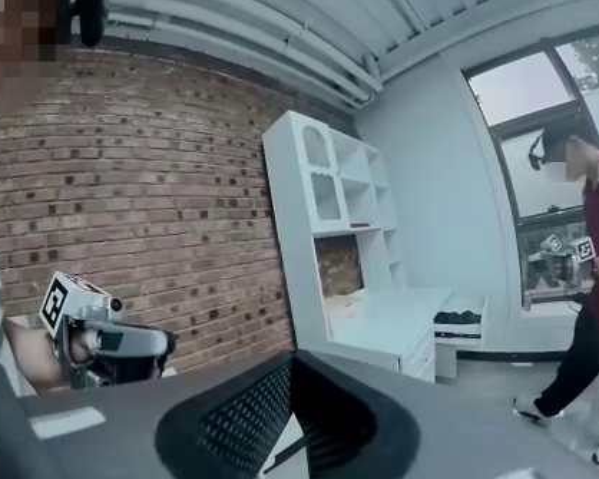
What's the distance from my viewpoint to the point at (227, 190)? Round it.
The point at (227, 190) sits about 109cm away.
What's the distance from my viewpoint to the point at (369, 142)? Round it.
The point at (369, 142) sits about 208cm away.
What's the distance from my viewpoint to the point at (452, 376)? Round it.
The point at (452, 376) sits about 134cm away.
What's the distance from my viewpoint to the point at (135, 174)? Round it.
The point at (135, 174) sits about 80cm away.
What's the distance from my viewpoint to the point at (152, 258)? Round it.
The point at (152, 258) sits about 81cm away.
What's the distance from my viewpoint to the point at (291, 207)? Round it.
The point at (291, 207) sits about 108cm away.
